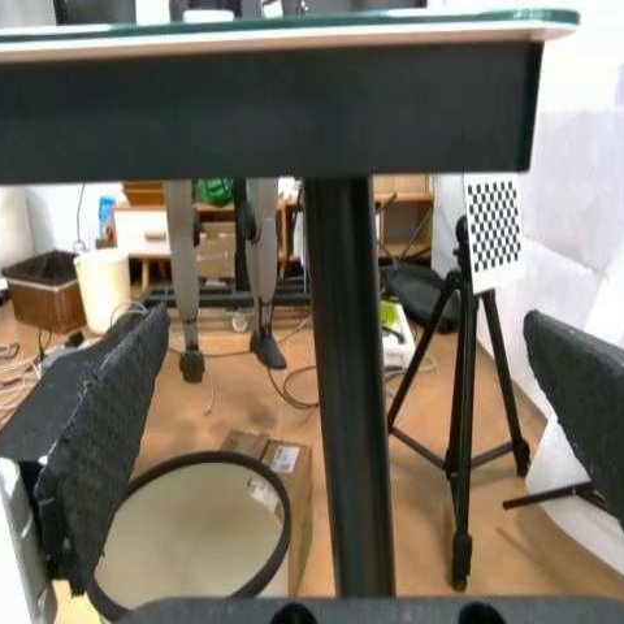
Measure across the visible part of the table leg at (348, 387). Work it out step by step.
Physical span ≈ 4.4 cm
Edges: (319, 389), (383, 385)
Span in pixels = √((383 - 319)² + (389 - 385)²) = 64 px
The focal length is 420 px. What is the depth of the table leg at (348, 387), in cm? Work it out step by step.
Depth = focal length · physical span / span in pixels = 420 · 4.4 / 64 = 28.9 cm
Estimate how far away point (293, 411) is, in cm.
147.8
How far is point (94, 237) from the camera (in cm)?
270.3
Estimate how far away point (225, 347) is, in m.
1.88
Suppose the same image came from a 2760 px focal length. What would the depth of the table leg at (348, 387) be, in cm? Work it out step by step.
Depth = focal length · physical span / span in pixels = 2760 · 4.4 / 64 = 189.8 cm
